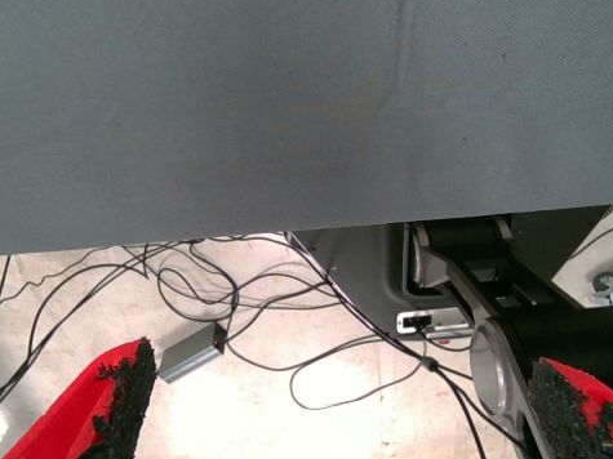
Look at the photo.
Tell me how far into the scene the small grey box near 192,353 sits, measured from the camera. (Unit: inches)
54.9in

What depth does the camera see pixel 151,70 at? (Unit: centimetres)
21.2cm

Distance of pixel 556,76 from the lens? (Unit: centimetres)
22.3cm

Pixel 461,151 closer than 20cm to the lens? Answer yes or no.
no

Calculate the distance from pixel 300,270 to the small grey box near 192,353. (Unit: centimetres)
39.5cm

